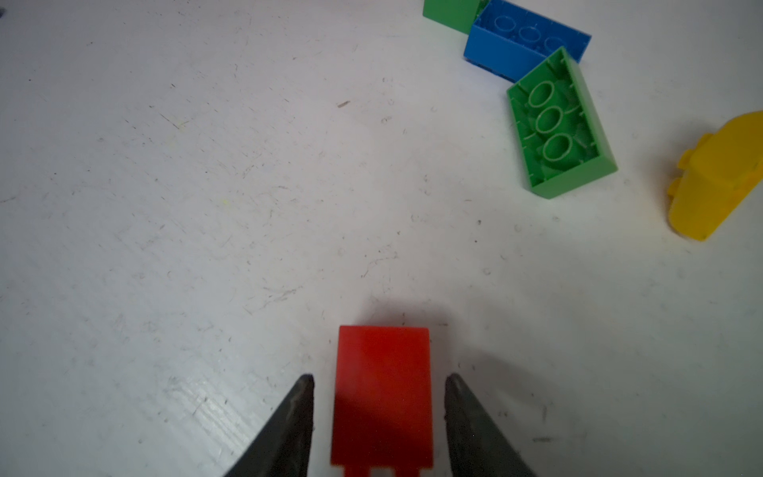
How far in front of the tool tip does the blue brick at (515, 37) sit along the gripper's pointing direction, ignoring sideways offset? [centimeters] 13.3 cm
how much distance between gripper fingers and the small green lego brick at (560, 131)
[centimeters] 13.9 cm
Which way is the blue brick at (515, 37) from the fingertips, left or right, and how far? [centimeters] 8.1 cm right
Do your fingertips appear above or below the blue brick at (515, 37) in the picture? Below
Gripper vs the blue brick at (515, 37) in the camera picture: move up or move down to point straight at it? Up
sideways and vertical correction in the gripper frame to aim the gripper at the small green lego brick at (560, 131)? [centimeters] 8.9 cm right / 7.1 cm up
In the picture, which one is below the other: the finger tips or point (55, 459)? Point (55, 459)
